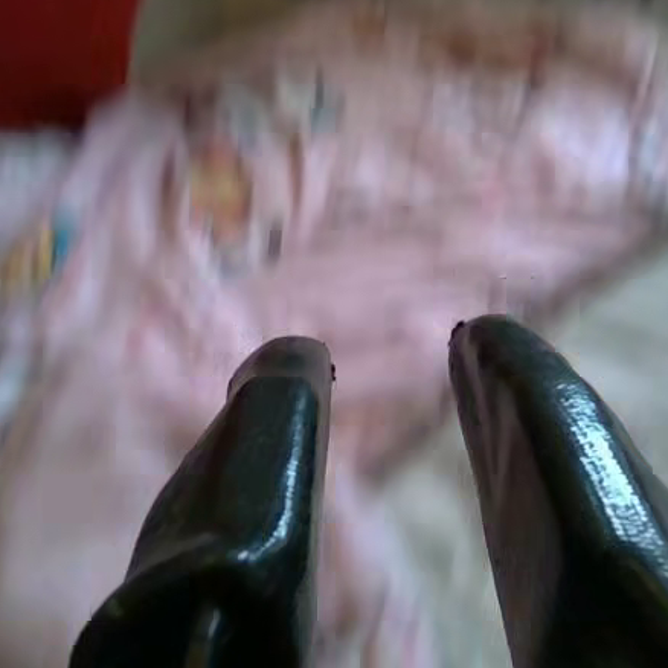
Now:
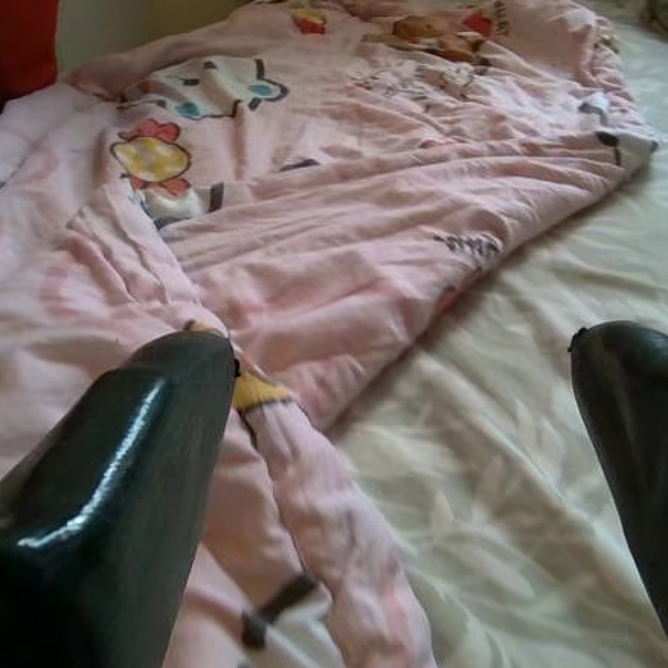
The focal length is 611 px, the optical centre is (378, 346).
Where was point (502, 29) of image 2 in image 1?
[561, 48]
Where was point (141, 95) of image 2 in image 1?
[206, 105]
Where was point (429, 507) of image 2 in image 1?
[442, 565]
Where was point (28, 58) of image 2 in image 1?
[104, 65]
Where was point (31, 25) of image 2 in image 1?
[110, 35]
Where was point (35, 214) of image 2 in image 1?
[113, 246]
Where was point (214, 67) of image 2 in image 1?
[277, 78]
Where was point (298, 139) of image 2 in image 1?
[352, 169]
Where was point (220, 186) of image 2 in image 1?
[278, 224]
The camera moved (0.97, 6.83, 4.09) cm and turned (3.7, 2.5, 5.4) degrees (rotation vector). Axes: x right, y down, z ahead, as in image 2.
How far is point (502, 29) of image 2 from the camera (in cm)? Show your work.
Same point in image 1: (561, 48)
Lens distortion: small
With the camera's turn undone = (561, 48) rotated by (-3.7, -2.5, -5.4) degrees = (502, 84)
Disparity in y = 84 - 29 = 55 px
Pixels from centre = 84 - 346 = -262 px
Depth = (focal length · move down - pixels from centre · move ahead) / disparity = (611 · 6.83 - (-262) · 4.09) / 55 = (4173.13 - (-1071.58)) / 55 = 5244.71 / 55 = 95.4 cm
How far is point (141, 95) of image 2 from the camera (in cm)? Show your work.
Same point in image 1: (206, 105)
Lens distortion: small
With the camera's turn undone = (206, 105) rotated by (-3.7, -2.5, -5.4) degrees = (161, 165)
Disparity in y = 165 - 95 = 70 px
Pixels from centre = 165 - 346 = -181 px
Depth = (focal length · move down - pixels from centre · move ahead) / disparity = (611 · 6.83 - (-181) · 4.09) / 70 = (4173.13 - (-740.29)) / 70 = 4913.42 / 70 = 70.2 cm
